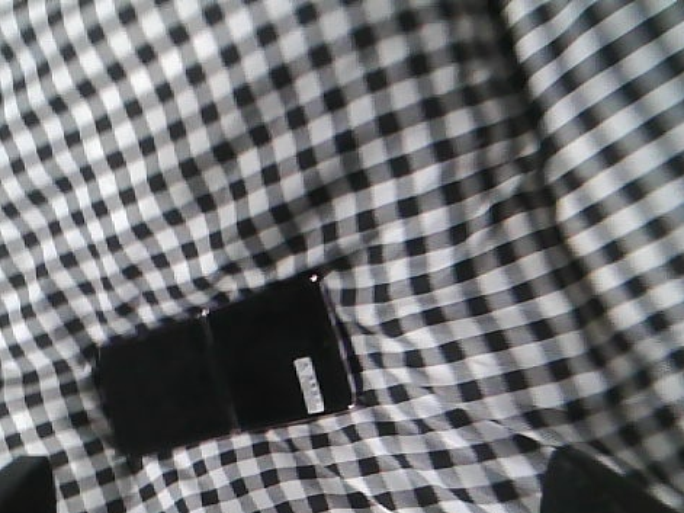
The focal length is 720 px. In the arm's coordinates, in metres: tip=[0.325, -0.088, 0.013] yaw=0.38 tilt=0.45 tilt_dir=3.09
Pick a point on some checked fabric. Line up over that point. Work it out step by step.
Checked fabric: at (519, 182)
Spot straight below the gripper: (494, 320)
Offset right in the picture ≈ 0.000 m
Offset up in the picture ≈ 0.057 m
Picture right, in the arm's axes = (cos(yaw), sin(yaw)) = (cos(0.38), sin(0.38)) = (0.929, 0.371)
Picture up, in the arm's axes = (-sin(yaw), cos(yaw)) = (-0.371, 0.929)
Move = offset right * picture right + offset up * picture up = 0.000 * (0.929, 0.371) + 0.057 * (-0.371, 0.929) = (-0.021, 0.053) m
New position = tip + move = (0.325, -0.088) + (-0.021, 0.053) = (0.304, -0.035) m
Distance to move = sqrt((-0.021)^2 + 0.053^2) = 0.057 m
Lined up before the move (within 0.02 m)? 0.057 >= 0.02, so no
